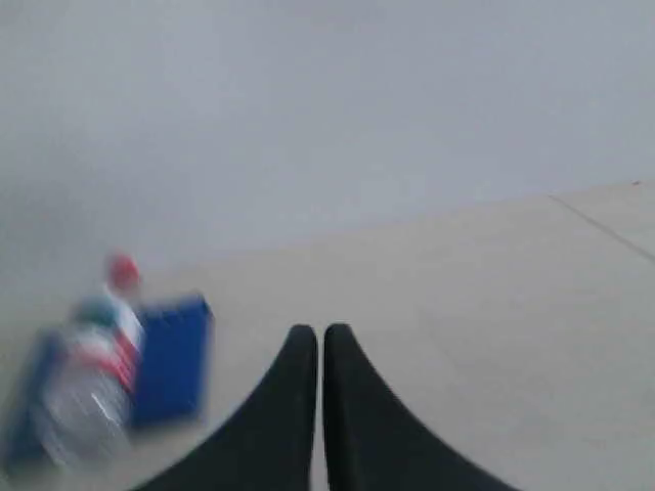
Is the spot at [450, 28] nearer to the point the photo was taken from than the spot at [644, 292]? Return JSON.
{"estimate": false}
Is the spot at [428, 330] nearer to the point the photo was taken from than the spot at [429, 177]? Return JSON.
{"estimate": true}
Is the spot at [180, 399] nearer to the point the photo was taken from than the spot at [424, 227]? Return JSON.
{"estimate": true}
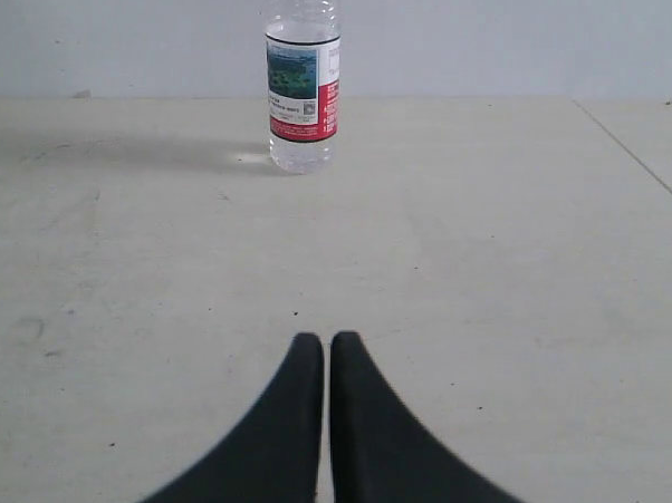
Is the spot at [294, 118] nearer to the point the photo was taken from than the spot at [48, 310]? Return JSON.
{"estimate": false}
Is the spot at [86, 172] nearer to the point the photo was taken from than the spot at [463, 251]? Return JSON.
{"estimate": false}
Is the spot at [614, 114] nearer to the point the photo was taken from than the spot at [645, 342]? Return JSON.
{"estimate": false}
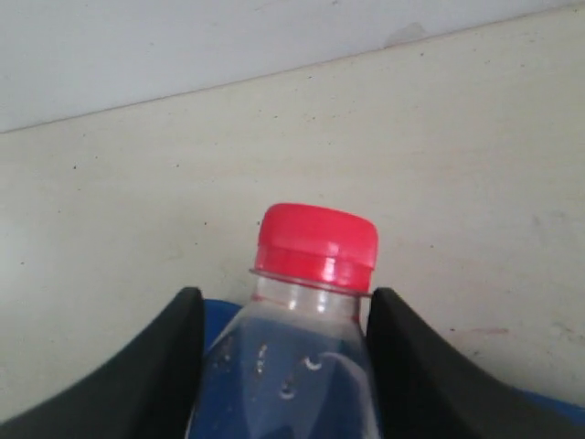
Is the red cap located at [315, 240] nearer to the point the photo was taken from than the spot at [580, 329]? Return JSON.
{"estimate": true}
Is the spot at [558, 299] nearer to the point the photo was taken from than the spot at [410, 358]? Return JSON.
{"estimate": false}
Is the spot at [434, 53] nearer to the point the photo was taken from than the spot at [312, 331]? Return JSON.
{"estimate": false}
